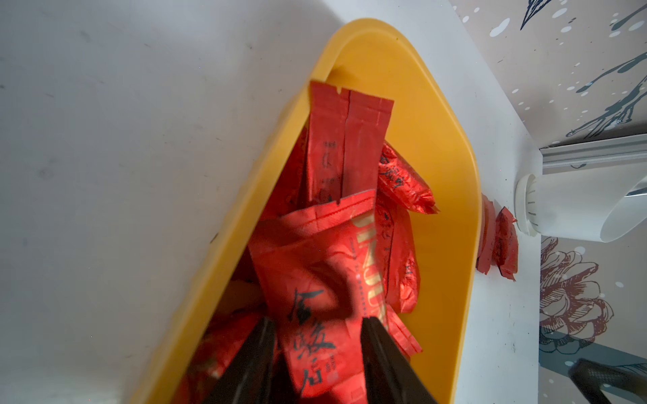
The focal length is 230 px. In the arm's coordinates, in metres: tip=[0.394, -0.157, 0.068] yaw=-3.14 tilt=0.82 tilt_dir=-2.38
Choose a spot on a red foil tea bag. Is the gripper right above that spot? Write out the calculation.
Red foil tea bag: pixel (403, 186)
Where the gripper would land: (320, 325)
Offset right in the image ≈ 0.064 m
Offset up in the image ≈ 0.060 m
Image right, in the arm's axes = (cos(yaw), sin(yaw)) = (cos(-3.14), sin(-3.14)) = (-1.000, -0.002)
Image up, in the arm's axes = (-sin(yaw), cos(yaw)) = (0.002, -1.000)
Move = offset right × image right + offset up × image up = 0.064 × (-1.000, -0.002) + 0.060 × (0.002, -1.000) = (-0.064, -0.060) m
Target = tip + move = (0.394, -0.157) + (-0.064, -0.060) = (0.330, -0.217) m
Distance to move = √((-0.064)² + (-0.060)²) = 0.088 m
Lined up (within 0.02 m)? 0.088 ≥ 0.02, so no
